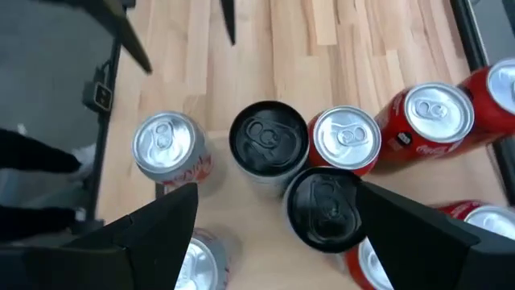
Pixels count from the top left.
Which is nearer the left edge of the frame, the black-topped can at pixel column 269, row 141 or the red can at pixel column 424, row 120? the black-topped can
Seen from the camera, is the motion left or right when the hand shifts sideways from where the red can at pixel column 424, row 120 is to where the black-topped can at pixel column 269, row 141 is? left
